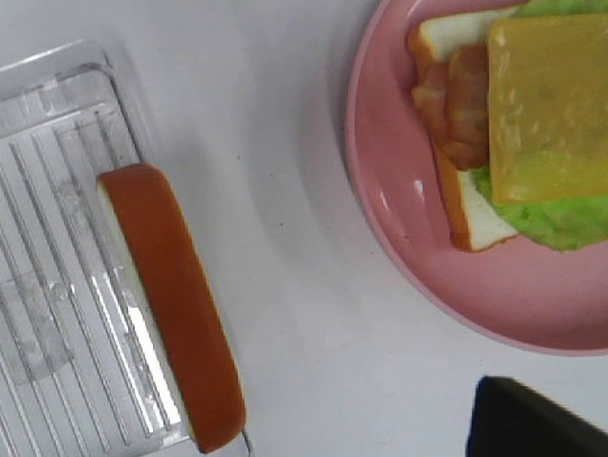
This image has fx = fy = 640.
As the camera sees it, are both 'the gripper isn't right of the cheese at (561, 96)' and 'the cheese at (561, 96) isn't left of the gripper' true?
Yes

Coming at the cheese at (561, 96) from the side opposite the gripper: is that from the left or right in the image?
Right

